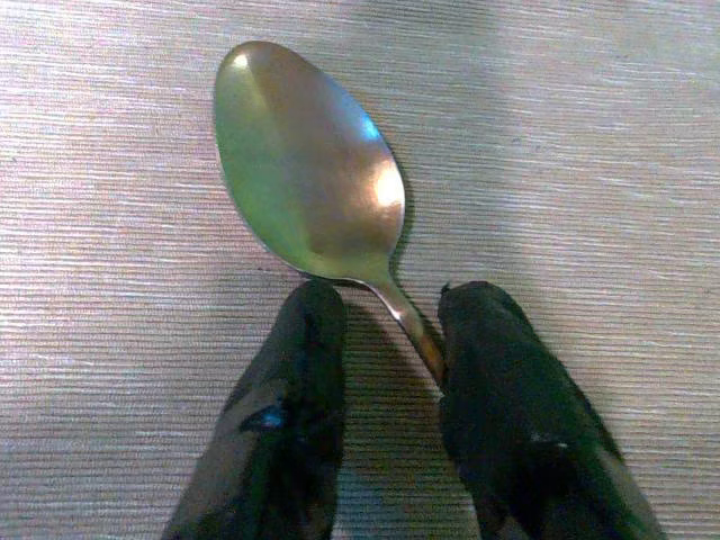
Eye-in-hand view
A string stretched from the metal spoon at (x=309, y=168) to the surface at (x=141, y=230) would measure 43mm.
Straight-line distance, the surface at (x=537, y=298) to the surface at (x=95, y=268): 104mm.
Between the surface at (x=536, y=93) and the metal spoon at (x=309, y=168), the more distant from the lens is the surface at (x=536, y=93).
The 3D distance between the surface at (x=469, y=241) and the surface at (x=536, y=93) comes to 54mm.
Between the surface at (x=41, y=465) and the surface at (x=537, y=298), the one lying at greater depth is the surface at (x=537, y=298).
